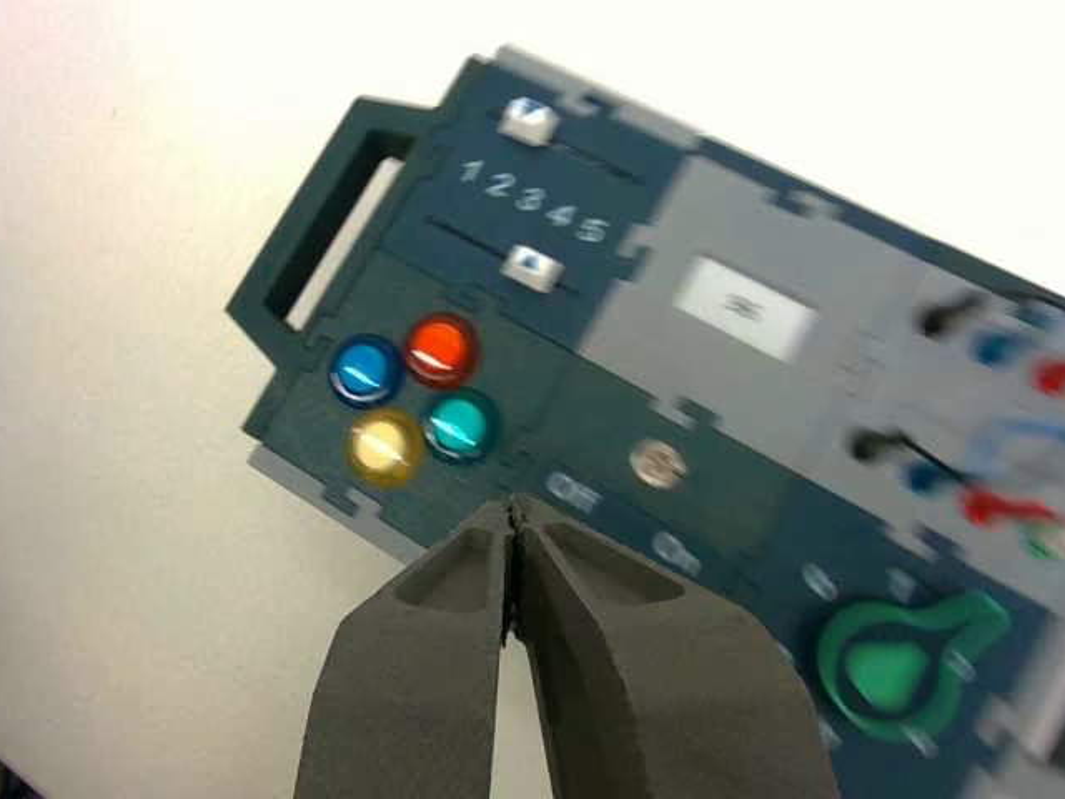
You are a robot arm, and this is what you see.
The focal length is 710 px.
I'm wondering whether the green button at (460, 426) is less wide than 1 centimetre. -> No.
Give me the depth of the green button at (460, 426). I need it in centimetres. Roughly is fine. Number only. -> 28
